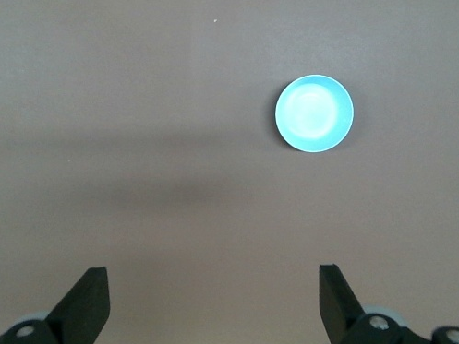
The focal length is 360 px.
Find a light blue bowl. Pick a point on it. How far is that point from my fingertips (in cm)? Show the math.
Where the fingertips would meet: pixel (214, 271), depth ≈ 16.4 cm
Light blue bowl: pixel (314, 112), depth ≈ 58.7 cm
Forward = object depth − fingertip depth = 58.7 − 16.4 = 42.3 cm
Right of the fingertips ≈ 13.6 cm
Down from the fingertips ≈ -10.7 cm
Distance = √(forward² + right² + down²) = √(42.3² + 13.6² + (-10.7)²) = 45.7 cm
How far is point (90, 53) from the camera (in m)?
0.589
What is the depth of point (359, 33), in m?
0.572
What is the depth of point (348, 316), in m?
0.113
